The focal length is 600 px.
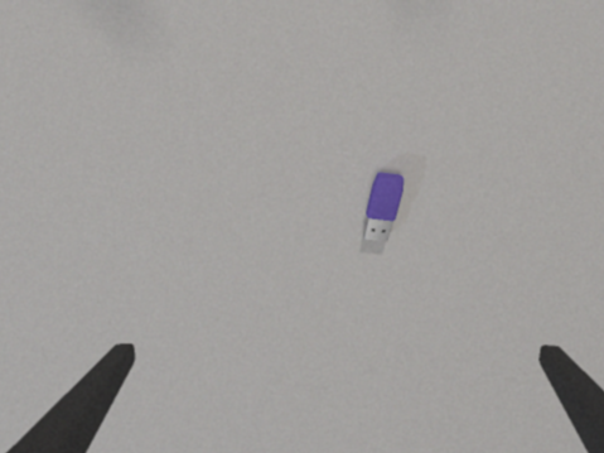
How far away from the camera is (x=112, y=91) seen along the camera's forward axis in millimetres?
251

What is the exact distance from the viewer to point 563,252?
0.310 m

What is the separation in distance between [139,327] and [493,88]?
0.686 ft

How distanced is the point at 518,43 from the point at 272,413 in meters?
0.237

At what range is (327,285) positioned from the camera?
30.7cm

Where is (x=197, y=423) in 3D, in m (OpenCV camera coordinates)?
(-0.060, 0.113, 0.346)

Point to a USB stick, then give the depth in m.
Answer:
[382,206], 0.279 m

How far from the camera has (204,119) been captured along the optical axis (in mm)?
260

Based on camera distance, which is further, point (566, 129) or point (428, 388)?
point (428, 388)

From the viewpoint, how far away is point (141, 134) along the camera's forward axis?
0.857 feet

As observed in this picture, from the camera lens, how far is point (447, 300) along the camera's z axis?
12.54 inches

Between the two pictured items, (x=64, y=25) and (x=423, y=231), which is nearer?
(x=64, y=25)

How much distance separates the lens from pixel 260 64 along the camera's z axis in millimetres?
251

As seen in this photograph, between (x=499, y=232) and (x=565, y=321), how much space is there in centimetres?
7.8

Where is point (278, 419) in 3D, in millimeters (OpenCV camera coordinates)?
(-14, 113, 350)

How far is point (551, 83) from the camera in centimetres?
26.4

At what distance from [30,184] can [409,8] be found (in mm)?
180

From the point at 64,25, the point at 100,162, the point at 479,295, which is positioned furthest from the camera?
the point at 479,295
